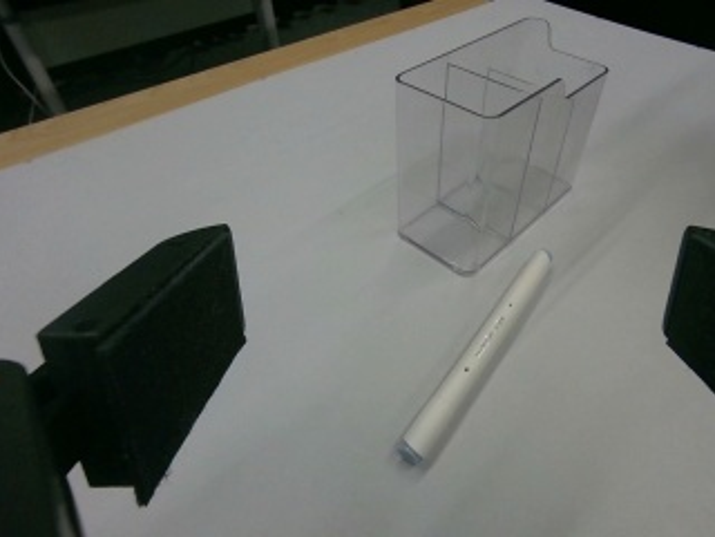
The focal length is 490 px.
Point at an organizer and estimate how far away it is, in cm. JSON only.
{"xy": [470, 204], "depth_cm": 25.2}
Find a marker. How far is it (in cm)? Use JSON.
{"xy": [421, 441], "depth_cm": 20.3}
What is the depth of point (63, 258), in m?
0.29
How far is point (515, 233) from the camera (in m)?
0.30
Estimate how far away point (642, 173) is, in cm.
36.4
